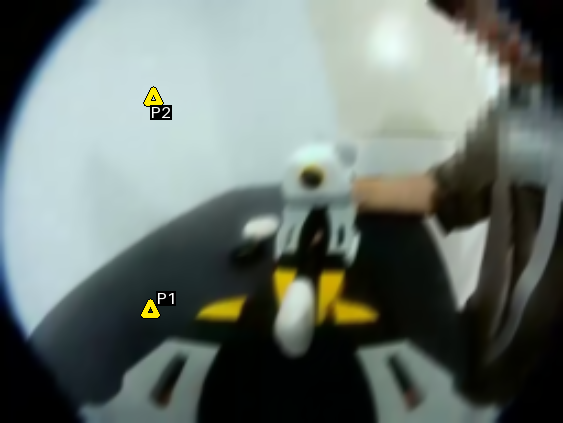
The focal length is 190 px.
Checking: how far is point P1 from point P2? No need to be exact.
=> 66 centimetres.
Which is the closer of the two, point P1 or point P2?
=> Point P1.
